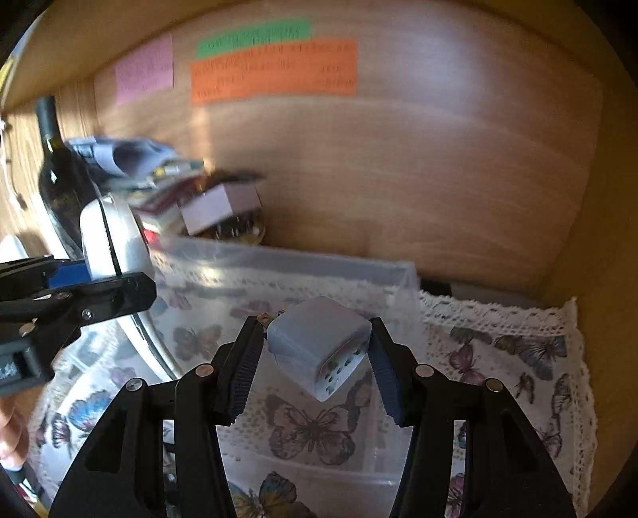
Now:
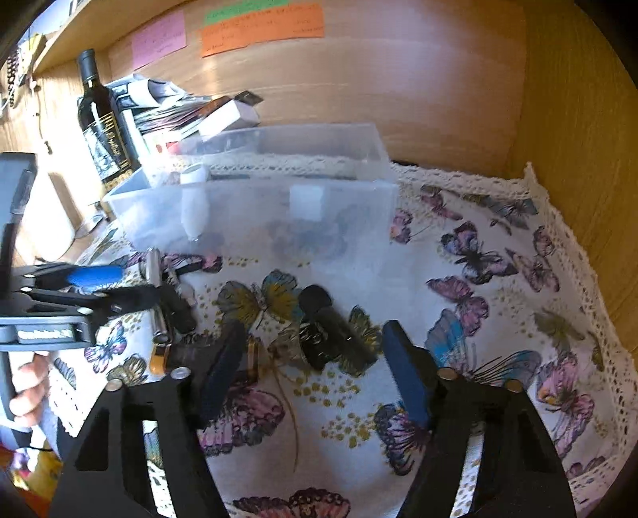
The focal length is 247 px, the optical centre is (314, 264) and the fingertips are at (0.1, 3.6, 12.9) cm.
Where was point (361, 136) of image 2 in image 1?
[393, 274]
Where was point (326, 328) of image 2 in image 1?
out of view
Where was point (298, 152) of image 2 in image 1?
[306, 272]
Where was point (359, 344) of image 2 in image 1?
out of view
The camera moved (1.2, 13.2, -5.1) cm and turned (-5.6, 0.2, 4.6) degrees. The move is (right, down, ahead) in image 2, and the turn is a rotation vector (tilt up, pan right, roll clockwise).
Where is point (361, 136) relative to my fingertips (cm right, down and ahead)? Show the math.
Match in image 1: (393, 274)
Lens distortion: too large to triangulate
Depth by eye ~ 25.0 cm
Right of the camera ~ 5.3 cm
Down from the camera ~ -14.6 cm
From the fingertips = (right, down, depth) - fingertips = (5.3, -14.6, 25.0) - (0.1, 3.6, 12.9) = (5.2, -18.2, 12.1) cm
Between the fingers? no
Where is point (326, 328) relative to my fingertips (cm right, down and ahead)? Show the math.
Match in image 1: out of view, so can't triangulate
Depth by eye ~ 13.7 cm
Right of the camera = (x - centre x) * depth / focal length = (326 - 314) * 13.7 / 247 = 0.7 cm
Down from the camera = (y - centre y) * depth / focal length = (328 - 264) * 13.7 / 247 = 3.5 cm
From the fingertips = (right, down, depth) - fingertips = (0.7, 3.5, 13.7) - (0.1, 3.6, 12.9) = (0.6, -0.1, 0.8) cm
Between the fingers? maybe
